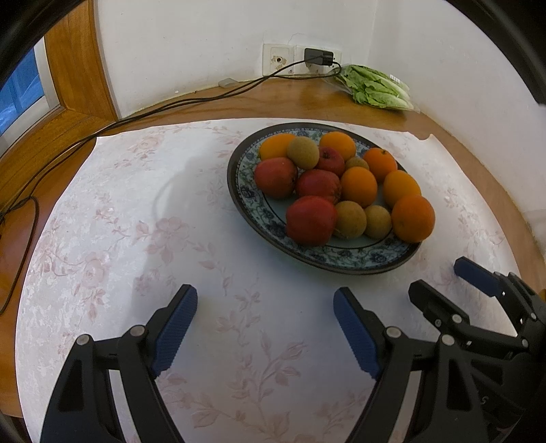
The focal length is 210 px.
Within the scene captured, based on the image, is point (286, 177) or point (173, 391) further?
point (286, 177)

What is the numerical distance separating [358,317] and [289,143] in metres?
0.124

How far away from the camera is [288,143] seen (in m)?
0.145

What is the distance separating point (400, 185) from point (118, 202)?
245mm

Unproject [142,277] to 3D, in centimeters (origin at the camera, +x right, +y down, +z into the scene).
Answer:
(-8.2, 3.0, 12.3)

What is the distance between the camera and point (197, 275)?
127 mm

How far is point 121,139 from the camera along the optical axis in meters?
0.232

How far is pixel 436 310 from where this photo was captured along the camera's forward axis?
0.088 metres

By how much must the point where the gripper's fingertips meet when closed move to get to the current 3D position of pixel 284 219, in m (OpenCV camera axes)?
(0.015, -0.044, 0.018)

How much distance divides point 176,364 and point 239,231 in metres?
0.098

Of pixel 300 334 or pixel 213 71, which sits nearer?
pixel 300 334

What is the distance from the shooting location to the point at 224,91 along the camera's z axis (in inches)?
13.60

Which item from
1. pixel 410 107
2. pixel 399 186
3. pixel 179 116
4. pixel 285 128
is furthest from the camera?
pixel 410 107

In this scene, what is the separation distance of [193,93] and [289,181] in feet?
1.182

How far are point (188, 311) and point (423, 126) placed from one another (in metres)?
0.574

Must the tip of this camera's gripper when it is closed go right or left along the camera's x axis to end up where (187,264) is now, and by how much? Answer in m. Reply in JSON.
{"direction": "left", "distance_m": 0.050}

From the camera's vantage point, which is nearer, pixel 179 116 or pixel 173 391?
pixel 173 391

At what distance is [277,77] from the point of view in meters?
0.406

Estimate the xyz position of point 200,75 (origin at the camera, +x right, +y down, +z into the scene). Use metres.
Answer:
(-0.131, -0.326, 0.327)

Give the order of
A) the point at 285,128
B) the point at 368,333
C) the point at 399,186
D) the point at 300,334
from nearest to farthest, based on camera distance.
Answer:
the point at 368,333, the point at 300,334, the point at 399,186, the point at 285,128

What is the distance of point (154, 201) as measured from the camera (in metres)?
0.161

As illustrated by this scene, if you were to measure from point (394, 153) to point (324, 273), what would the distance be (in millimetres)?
214

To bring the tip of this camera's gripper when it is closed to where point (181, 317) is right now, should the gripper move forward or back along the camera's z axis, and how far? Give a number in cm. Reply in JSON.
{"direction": "back", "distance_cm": 4.0}

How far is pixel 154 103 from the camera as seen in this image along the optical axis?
1.046ft

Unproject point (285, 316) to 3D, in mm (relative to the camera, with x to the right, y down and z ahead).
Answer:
(13, 49, 116)

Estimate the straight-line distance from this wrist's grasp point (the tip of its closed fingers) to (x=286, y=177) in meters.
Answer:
0.075

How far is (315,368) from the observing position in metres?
0.098
